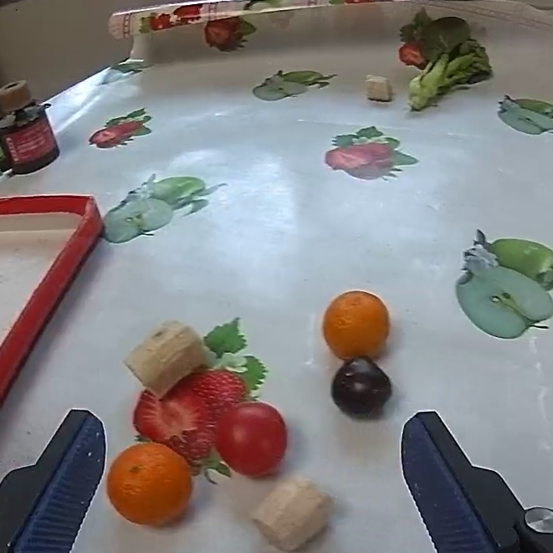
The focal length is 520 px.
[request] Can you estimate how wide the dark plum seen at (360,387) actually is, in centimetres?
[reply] 3 centimetres
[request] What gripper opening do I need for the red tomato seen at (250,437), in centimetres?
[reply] 3 centimetres
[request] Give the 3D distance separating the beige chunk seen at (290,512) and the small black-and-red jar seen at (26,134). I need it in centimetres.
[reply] 44 centimetres
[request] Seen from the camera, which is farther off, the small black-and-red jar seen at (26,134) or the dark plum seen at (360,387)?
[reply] The small black-and-red jar
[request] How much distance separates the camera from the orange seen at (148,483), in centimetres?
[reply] 19 centimetres
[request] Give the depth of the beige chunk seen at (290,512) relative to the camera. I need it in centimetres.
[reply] 18 centimetres
